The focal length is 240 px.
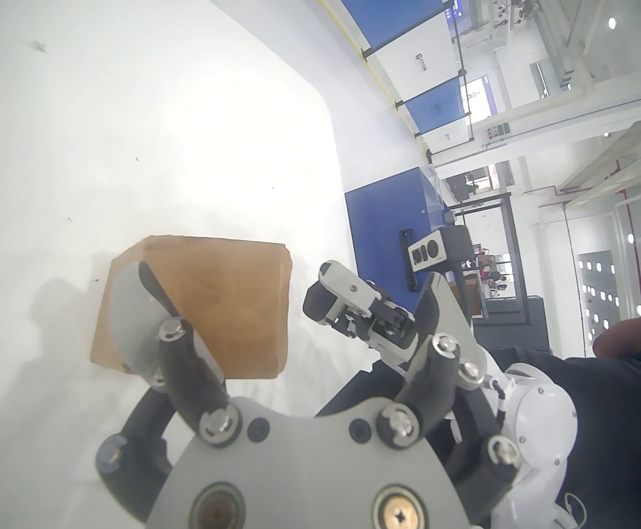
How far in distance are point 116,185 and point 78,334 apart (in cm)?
12.1

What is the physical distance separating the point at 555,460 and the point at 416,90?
5033 mm

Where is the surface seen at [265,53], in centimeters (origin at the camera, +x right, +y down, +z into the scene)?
(-7.5, -34.6, 37.6)

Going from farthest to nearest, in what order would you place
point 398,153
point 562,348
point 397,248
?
point 562,348, point 398,153, point 397,248

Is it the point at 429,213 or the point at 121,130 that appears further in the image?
the point at 429,213

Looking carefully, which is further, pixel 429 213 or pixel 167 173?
pixel 429 213

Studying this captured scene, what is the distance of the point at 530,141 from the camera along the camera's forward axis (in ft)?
14.185

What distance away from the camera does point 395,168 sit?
3.579 meters

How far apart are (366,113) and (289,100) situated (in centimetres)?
303.8

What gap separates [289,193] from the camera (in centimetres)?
37.8

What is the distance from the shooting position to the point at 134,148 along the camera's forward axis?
8.18 inches

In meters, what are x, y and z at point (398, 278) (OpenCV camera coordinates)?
(0.192, 0.030, 0.528)

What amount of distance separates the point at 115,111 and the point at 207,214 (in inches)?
4.61

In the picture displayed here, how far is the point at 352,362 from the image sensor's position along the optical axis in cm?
45.9

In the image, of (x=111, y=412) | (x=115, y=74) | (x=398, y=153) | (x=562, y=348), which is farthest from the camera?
(x=562, y=348)

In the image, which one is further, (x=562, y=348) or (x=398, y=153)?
(x=562, y=348)

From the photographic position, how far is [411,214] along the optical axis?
0.527 m

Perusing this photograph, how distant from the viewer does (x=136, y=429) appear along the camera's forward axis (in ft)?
0.231

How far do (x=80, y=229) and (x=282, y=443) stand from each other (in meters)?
0.213

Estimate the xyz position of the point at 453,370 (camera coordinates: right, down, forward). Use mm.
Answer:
(45, 34, 74)

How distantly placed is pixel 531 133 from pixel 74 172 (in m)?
6.543

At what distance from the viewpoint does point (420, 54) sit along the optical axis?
125.74 inches

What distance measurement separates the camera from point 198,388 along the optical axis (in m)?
0.066
